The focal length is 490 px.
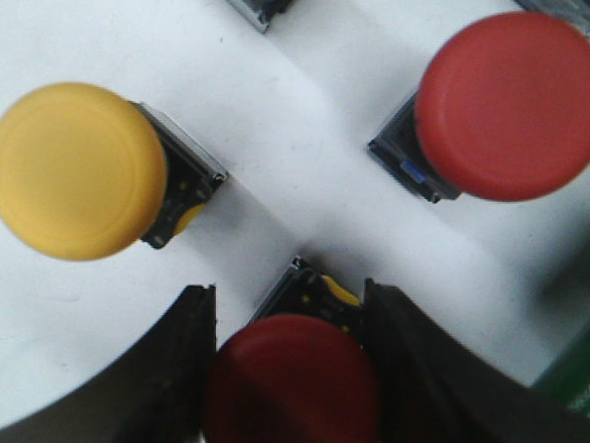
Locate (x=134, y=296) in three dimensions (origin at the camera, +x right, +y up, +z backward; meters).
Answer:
(-0.059, -0.027, -0.183)

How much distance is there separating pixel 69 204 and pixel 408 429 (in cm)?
8.1

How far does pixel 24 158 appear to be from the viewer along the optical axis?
0.104m

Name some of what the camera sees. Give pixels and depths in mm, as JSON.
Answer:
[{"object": "red button", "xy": [293, 394], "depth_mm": 101}, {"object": "white counter", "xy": [298, 116], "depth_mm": 175}, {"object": "yellow button", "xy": [77, 171], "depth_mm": 103}]

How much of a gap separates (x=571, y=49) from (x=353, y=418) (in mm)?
85

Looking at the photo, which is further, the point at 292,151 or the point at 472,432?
the point at 292,151

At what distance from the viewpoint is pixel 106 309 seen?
0.184 metres

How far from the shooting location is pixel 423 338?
97 mm

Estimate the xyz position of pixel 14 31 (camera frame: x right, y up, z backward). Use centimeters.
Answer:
(-10.0, 6.8, -17.5)

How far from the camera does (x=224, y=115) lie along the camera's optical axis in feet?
0.577

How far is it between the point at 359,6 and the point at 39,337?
0.167 metres

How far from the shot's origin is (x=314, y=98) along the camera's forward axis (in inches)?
6.85

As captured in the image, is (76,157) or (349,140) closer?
(76,157)

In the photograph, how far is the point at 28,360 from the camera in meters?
0.187

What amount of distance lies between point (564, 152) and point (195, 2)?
0.428 ft

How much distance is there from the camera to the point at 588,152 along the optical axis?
0.331 feet

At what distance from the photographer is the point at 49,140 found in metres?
0.103
